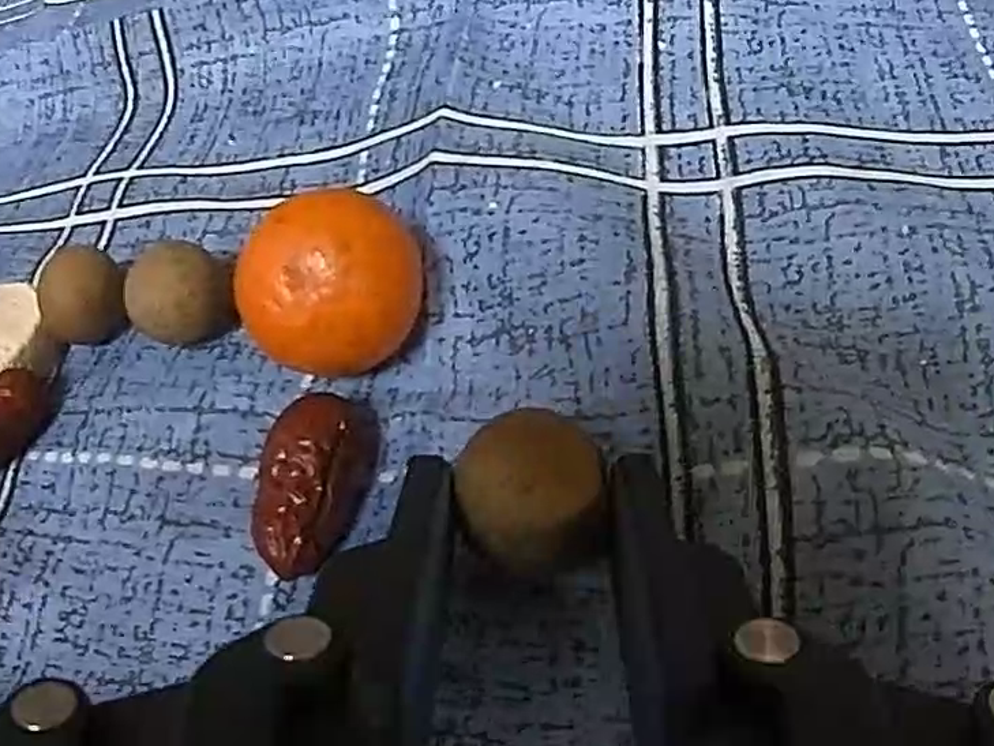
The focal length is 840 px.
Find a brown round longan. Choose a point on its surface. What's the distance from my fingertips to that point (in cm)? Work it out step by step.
Where the fingertips would meet: at (529, 505), depth ≈ 12.9 cm
Brown round longan: at (531, 490), depth ≈ 10.8 cm
Ahead = object depth - fingertip depth = 10.8 - 12.9 = -2.1 cm
Right of the fingertips ≈ 0.0 cm
Down from the fingertips ≈ -0.8 cm
Total distance = sqrt(ahead^2 + right^2 + down^2) = sqrt((-2.1)^2 + 0.0^2 + (-0.8)^2) = 2.2 cm
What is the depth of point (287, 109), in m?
0.21
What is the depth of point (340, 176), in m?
0.19
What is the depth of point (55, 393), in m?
0.16
